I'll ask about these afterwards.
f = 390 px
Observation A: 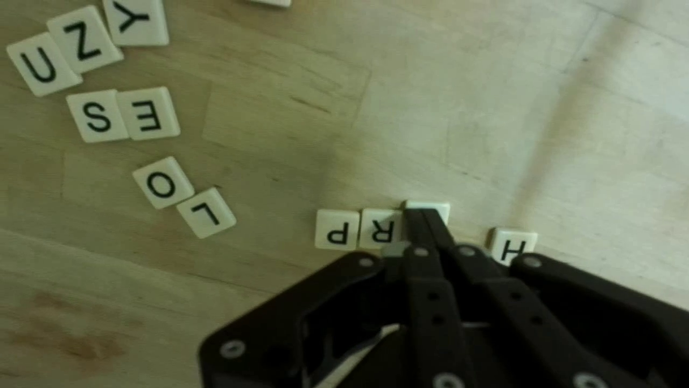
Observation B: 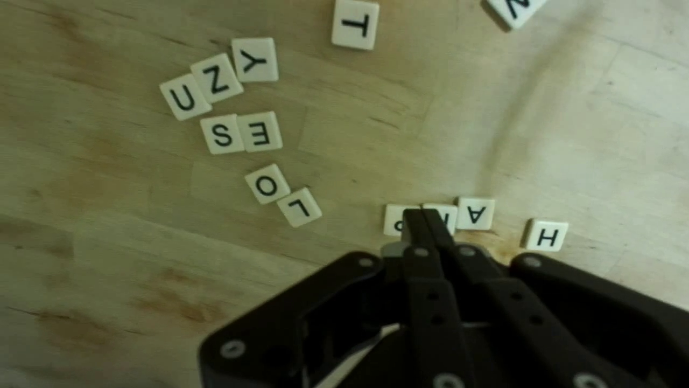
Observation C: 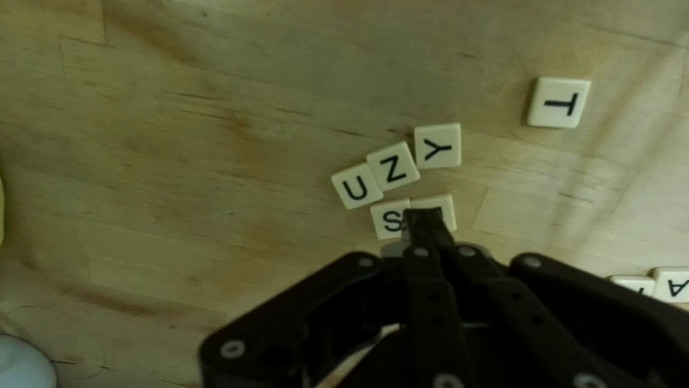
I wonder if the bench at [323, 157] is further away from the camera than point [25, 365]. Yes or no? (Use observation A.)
no

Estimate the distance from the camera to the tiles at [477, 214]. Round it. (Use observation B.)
0.21 m

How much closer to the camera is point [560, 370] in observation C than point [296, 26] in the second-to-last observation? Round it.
0.11 m

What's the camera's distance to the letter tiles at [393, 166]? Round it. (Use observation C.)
0.17 m

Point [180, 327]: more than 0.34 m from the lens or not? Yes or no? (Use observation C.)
no

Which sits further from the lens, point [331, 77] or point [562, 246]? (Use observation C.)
point [562, 246]

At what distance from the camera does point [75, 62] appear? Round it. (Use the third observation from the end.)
0.14 m

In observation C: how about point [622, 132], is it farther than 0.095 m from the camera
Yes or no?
yes

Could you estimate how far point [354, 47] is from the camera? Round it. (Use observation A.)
0.15 m

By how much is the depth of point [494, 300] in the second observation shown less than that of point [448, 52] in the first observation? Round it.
0.05 m

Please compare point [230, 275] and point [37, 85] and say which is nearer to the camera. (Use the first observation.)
point [37, 85]

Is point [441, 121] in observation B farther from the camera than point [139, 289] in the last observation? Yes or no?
no

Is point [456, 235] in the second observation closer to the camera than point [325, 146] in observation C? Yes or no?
no

